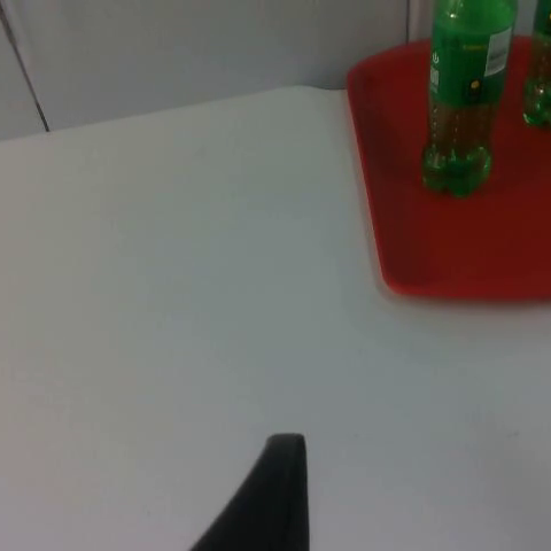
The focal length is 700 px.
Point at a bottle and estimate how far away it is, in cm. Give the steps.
Location: (472, 29)
Opposite edges: (429, 93), (499, 99)
Apparent span = √((499 - 429)² + (99 - 93)²) = 70 px
Real span ≈ 5.5 cm
Distance = focal length · real span / apparent span = 700 · 5.5 / 70 = 55.0 cm
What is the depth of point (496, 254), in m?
0.578
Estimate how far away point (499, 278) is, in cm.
55.9
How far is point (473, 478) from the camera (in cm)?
44.7
